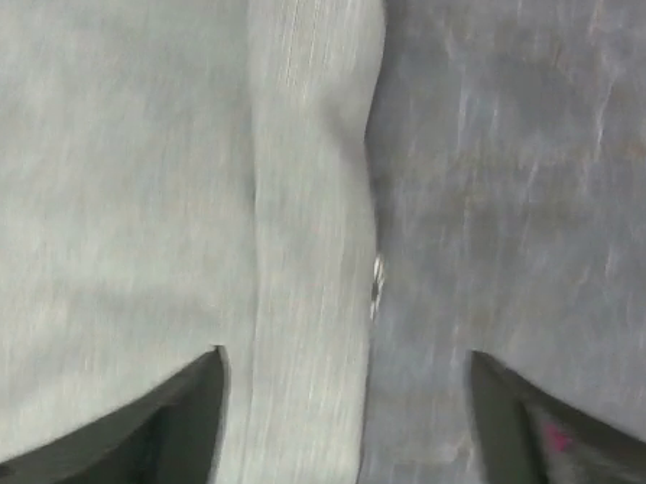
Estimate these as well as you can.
[request] In the actual world, the spot at pixel <94, 325> is how far from the spot at pixel <179, 409> (millimeters)? Leave out the unit.
[reply] 181
[request] Estimate the camera's range to the spot at pixel <179, 409>. Use millimeters. Leave out the unit.
[reply] 107
[request] is the spot at pixel <445, 340> closer than 600 millimeters to the camera
(yes/no)
[reply] Yes
[request] distance from camera to the spot at pixel <480, 279> (millimeters)? Leave out the unit.
[reply] 276
[request] What's the camera's distance to the spot at pixel <515, 109> (millimeters)? Leave out the unit.
[reply] 266
[request] I want to know how far the spot at pixel <445, 340> is from the spot at pixel <127, 337>. Use millimeters. Leave out the unit.
[reply] 155
[request] Tell me the distance from the viewpoint to the spot at pixel <203, 340>. Use millimeters. Leave out the unit.
[reply] 273
